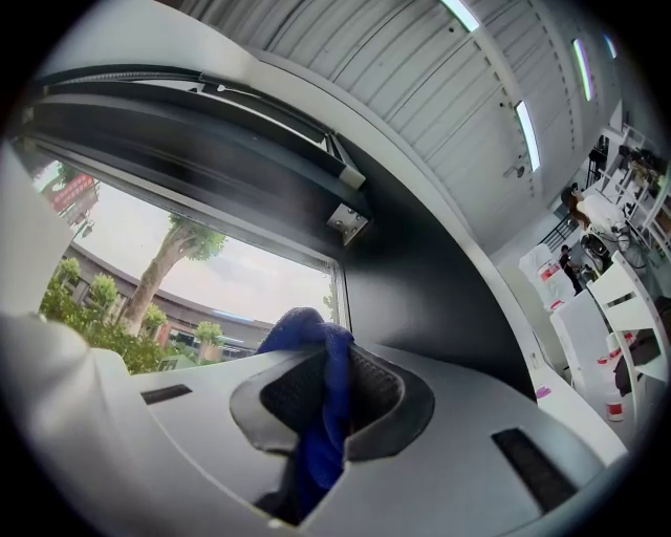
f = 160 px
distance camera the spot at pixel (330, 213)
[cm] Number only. 19.4
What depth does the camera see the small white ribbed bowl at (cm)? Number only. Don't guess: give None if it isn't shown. None
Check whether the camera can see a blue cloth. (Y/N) Y
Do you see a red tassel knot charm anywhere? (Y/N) N
